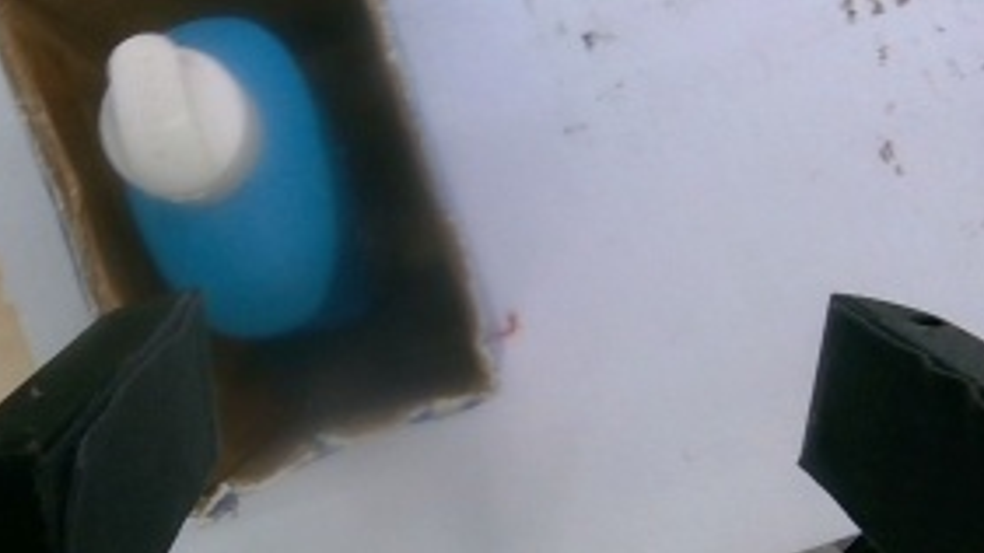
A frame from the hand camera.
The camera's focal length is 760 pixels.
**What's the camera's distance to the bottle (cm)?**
16.7 cm.

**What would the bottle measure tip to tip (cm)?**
8.4 cm.

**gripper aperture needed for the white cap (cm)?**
3.3 cm.

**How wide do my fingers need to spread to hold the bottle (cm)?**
5.4 cm.

